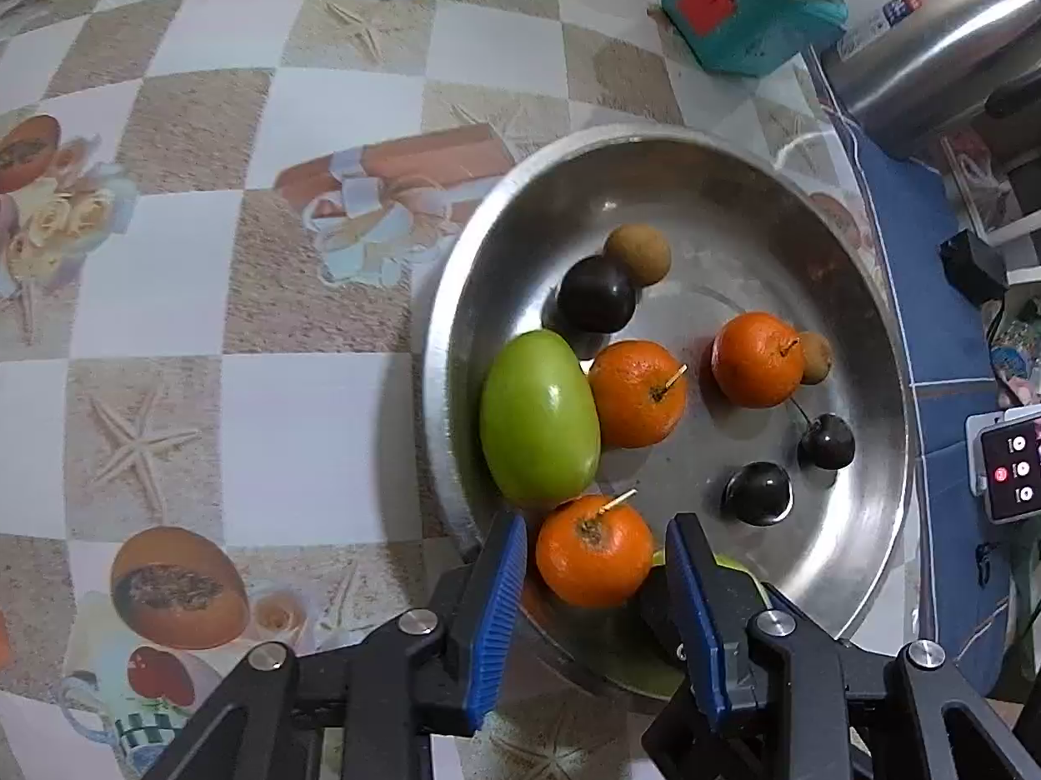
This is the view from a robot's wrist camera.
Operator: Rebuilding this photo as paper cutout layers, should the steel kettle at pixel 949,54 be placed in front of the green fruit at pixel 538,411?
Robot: No
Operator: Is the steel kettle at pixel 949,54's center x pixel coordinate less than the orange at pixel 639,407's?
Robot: No
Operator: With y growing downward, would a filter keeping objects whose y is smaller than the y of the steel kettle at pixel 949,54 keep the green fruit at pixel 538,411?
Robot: No
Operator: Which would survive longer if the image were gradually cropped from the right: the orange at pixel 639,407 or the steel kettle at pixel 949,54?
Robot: The orange
